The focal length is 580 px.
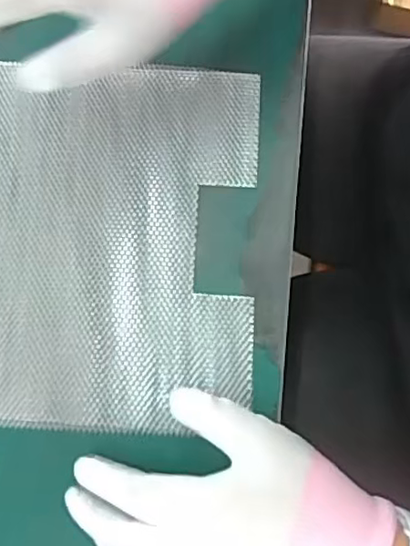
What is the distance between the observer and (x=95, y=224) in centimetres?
42.0

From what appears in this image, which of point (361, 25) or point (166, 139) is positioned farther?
point (361, 25)

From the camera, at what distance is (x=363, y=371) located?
1.807ft

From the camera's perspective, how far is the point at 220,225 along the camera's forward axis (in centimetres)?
41.6

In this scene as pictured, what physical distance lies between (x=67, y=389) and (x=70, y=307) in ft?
0.174

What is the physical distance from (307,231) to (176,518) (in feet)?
1.263

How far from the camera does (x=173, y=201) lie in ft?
1.372

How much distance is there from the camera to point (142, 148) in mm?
415

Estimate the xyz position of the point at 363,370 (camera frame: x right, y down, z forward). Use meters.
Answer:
(0.139, 0.081, 0.551)

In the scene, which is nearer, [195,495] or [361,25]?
[195,495]

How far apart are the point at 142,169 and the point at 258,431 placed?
0.188m

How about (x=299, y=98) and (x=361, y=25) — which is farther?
(x=361, y=25)

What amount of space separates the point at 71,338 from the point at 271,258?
0.488 feet

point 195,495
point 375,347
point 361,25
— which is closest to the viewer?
point 195,495

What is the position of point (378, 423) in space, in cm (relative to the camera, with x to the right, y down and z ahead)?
(14.4, 11.9, 53.1)

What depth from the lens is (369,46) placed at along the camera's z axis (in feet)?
1.920

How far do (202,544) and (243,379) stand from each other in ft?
0.310

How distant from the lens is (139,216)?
0.421 m

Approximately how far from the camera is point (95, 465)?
0.361 m

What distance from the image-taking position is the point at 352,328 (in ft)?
1.879

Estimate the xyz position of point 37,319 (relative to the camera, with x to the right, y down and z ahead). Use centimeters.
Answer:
(-11.6, 3.0, 41.4)

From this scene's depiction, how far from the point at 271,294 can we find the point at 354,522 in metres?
0.139

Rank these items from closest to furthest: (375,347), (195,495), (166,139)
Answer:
1. (195,495)
2. (166,139)
3. (375,347)
